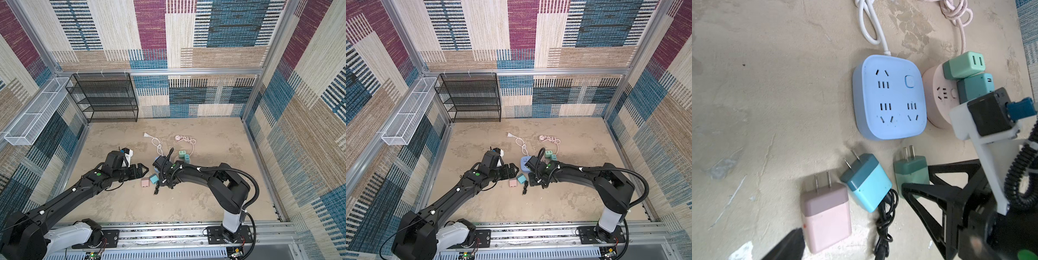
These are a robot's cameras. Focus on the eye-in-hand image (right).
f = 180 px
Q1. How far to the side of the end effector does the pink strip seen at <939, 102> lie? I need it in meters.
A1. 0.09 m to the right, approximately.

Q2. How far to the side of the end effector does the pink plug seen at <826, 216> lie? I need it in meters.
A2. 0.05 m to the left, approximately.

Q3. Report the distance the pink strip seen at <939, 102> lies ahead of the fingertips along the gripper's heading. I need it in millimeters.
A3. About 192 mm along the axis.

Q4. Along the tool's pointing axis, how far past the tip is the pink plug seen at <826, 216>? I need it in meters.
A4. 0.05 m along the approach axis.

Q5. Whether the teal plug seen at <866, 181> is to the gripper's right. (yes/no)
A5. No

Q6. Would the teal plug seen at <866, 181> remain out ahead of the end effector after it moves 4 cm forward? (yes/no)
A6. Yes

